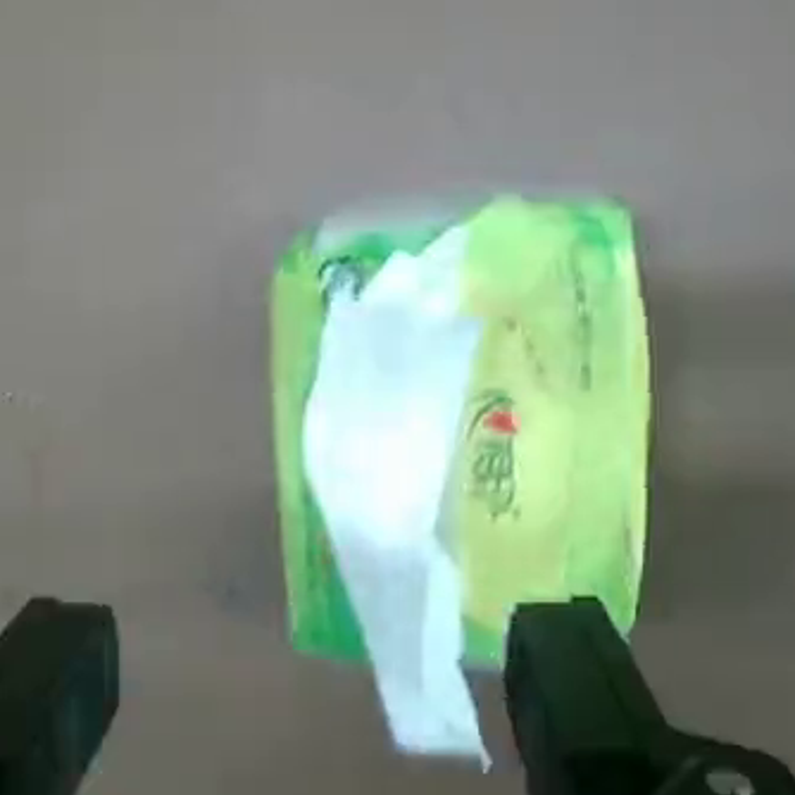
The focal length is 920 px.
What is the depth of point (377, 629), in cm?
23.9
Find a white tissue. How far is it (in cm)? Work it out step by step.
Position in the image: (389, 434)
Edges: (388, 259), (399, 745)
Span in the image = sqrt((399 - 388)^2 + (745 - 259)^2) = 486 px
True span ≈ 12.8 cm
Depth = focal length * true span / span in the image = 920 * 12.8 / 486 = 24.2 cm
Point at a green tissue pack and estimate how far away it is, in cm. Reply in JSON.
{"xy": [501, 434], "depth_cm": 25.1}
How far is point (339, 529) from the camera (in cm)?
23.8
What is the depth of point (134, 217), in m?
0.33
